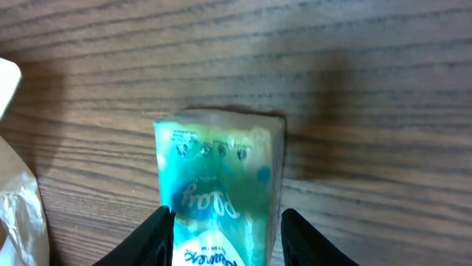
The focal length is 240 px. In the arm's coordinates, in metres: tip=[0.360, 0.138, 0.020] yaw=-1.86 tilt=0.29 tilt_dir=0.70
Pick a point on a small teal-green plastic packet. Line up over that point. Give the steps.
Small teal-green plastic packet: at (220, 193)
Spot straight below the gripper: (233, 219)
Error right in the picture ≈ -0.003 m
Error up in the picture ≈ 0.015 m
Picture right, in the arm's axes = (cos(yaw), sin(yaw)) = (cos(-1.86), sin(-1.86)) = (-0.285, -0.958)
Picture up, in the arm's axes = (-sin(yaw), cos(yaw)) = (0.958, -0.285)
Move = error right × picture right + error up × picture up = -0.003 × (-0.285, -0.958) + 0.015 × (0.958, -0.285) = (0.015, -0.001) m
Goal = tip + move = (0.360, 0.138) + (0.015, -0.001) = (0.375, 0.137) m
Distance to move = √(0.015² + (-0.001)²) = 0.015 m
Lined up before the move (within 0.02 m)? 0.015 < 0.02, so yes
